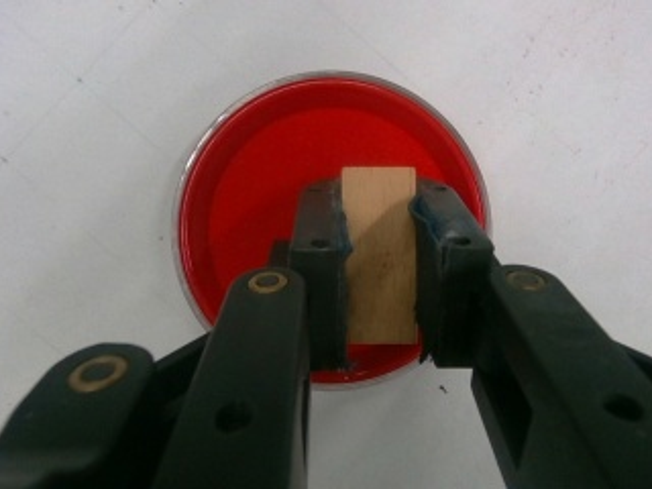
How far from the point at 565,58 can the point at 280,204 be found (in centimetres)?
9.1

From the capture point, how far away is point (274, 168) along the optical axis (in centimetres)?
11.1

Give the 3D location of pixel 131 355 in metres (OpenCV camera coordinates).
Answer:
(-0.028, 0.016, 0.064)

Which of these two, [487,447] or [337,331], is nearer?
[337,331]

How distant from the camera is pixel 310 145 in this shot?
111mm

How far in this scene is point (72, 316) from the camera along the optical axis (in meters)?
0.124

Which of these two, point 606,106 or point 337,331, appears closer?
point 337,331

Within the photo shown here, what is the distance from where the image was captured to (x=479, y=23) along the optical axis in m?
0.122

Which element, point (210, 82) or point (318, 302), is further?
point (210, 82)

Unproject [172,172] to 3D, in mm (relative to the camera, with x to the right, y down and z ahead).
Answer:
(-42, -20, 124)

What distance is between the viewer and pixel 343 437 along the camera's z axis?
12.3 cm

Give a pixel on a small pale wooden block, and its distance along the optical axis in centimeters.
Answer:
(379, 253), 9.5 centimeters

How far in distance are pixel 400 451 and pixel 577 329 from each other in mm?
77

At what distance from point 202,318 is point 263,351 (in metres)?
0.054

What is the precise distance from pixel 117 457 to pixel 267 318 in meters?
0.026

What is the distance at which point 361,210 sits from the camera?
0.095 m

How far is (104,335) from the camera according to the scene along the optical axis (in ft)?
0.407

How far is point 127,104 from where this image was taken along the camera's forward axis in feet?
0.407
